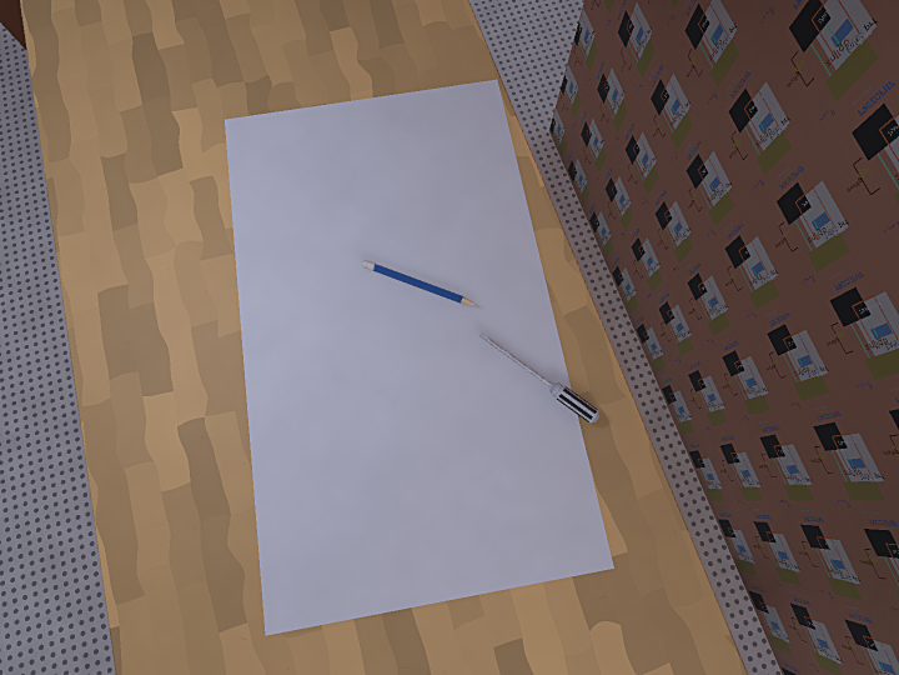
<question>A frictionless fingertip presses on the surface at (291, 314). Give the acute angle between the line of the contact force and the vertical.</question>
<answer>0°</answer>
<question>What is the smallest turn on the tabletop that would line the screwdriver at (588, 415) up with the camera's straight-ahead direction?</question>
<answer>53°</answer>
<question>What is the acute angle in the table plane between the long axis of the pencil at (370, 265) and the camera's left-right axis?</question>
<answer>21°</answer>
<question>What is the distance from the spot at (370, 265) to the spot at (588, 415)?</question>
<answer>257 mm</answer>
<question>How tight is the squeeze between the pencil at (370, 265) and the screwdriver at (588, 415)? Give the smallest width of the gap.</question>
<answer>28 mm</answer>
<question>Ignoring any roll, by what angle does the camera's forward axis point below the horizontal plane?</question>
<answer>74°</answer>
